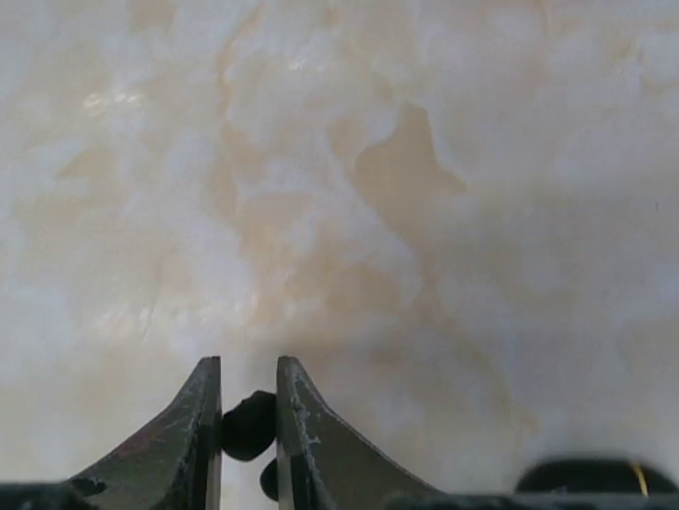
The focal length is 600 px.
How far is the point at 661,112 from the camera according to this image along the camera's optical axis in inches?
7.00

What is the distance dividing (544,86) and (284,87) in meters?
0.074

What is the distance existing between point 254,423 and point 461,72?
11.5 cm

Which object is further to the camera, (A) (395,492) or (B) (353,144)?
(B) (353,144)

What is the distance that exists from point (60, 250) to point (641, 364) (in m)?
0.174

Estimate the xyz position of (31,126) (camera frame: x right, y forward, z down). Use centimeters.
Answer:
(-9.9, 18.3, -4.1)

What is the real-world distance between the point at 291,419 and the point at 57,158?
12.8 cm

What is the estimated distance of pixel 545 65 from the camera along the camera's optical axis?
179 mm

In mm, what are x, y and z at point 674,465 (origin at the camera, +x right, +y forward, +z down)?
(91, 172, 58)

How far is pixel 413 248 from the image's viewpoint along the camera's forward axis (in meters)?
0.177

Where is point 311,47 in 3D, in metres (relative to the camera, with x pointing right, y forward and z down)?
(-0.009, 0.182, -0.062)

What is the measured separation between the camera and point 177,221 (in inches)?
7.07

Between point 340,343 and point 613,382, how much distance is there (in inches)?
3.01

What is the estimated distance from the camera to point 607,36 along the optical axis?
180 mm

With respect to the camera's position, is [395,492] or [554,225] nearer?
[395,492]

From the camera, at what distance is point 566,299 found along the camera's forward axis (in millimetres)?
175

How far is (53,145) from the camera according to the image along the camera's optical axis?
7.17 inches

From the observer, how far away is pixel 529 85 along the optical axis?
179 millimetres

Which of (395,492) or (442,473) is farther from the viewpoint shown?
(442,473)

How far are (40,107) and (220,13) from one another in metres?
0.064

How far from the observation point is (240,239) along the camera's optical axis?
0.179 m
